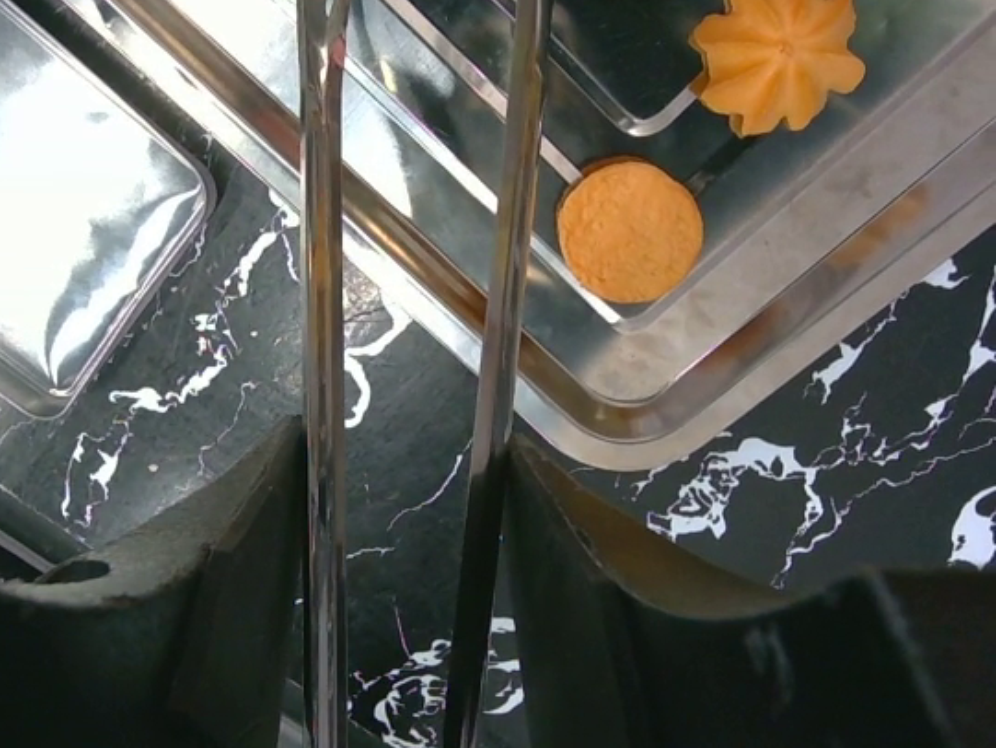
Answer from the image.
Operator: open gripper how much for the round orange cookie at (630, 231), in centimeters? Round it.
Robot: around 4 centimeters
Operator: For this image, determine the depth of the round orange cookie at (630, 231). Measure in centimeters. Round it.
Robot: around 22 centimeters
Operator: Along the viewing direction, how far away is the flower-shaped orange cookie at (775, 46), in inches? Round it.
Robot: around 8 inches
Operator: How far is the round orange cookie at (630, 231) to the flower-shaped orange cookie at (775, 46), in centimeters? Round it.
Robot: around 6 centimeters
